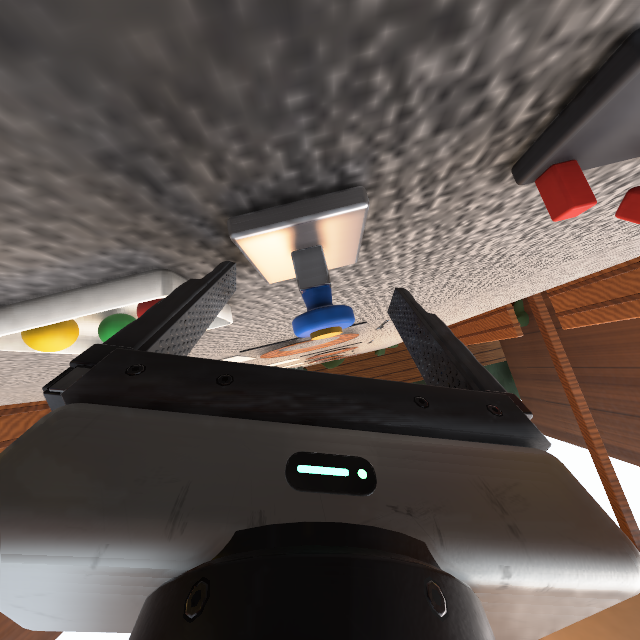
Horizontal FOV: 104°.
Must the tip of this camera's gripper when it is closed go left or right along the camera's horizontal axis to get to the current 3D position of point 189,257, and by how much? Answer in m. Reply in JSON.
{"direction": "left", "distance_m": 0.098}

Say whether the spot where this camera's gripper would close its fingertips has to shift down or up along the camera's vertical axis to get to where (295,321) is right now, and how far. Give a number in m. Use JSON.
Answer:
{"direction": "down", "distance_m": 0.027}

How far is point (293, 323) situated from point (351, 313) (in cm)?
4.1

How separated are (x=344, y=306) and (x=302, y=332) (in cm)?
3.4

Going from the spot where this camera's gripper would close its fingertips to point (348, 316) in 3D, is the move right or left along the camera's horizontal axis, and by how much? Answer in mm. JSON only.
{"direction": "right", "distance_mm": 23}

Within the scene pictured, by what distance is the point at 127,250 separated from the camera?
170 millimetres

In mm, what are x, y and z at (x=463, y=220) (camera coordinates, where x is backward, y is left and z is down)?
(-240, -138, -96)

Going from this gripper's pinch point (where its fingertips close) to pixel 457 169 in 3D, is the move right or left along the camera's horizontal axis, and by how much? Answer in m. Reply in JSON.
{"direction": "right", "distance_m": 0.095}

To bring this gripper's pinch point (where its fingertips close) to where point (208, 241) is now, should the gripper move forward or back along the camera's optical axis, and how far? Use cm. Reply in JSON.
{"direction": "back", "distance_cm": 2.6}

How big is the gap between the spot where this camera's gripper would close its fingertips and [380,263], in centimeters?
12.9

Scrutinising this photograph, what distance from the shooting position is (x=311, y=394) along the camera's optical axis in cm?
7.1

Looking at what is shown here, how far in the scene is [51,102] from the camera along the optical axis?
0.08 meters

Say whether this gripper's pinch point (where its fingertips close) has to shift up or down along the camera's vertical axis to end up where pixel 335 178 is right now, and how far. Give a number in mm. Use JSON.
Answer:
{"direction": "up", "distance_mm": 58}

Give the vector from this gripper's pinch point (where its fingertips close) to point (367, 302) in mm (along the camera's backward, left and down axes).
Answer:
(-288, -97, -9)

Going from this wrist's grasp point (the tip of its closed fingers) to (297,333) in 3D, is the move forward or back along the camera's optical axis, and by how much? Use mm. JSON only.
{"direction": "back", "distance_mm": 32}

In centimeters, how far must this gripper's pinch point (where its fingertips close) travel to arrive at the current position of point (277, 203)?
7.2

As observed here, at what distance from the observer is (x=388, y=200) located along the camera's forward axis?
0.596 feet

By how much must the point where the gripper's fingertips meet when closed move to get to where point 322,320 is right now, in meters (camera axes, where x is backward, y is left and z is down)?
(0.045, -0.005, 0.026)

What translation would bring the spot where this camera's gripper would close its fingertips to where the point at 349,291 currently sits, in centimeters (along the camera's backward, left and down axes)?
(-18.3, -4.9, -1.8)

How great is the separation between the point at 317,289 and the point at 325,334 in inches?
1.29
